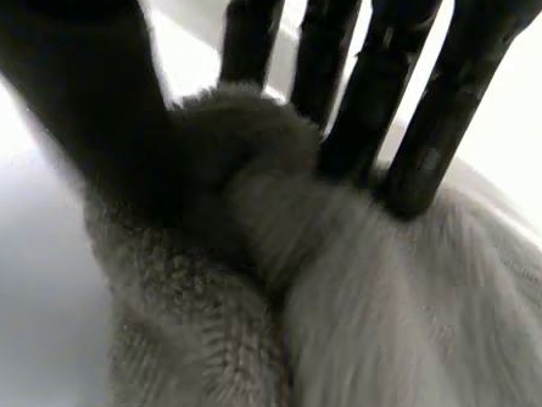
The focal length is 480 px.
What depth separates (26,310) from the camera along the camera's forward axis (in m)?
0.148

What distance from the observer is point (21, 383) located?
0.438ft

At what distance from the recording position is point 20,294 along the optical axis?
0.150 m

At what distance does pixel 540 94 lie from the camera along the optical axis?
68.8cm

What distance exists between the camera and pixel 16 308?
5.78 inches

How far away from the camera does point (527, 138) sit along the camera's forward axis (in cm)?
64.1

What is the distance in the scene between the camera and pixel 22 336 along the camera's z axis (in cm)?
14.2

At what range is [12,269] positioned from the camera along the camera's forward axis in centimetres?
15.4

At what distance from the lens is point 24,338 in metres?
0.143
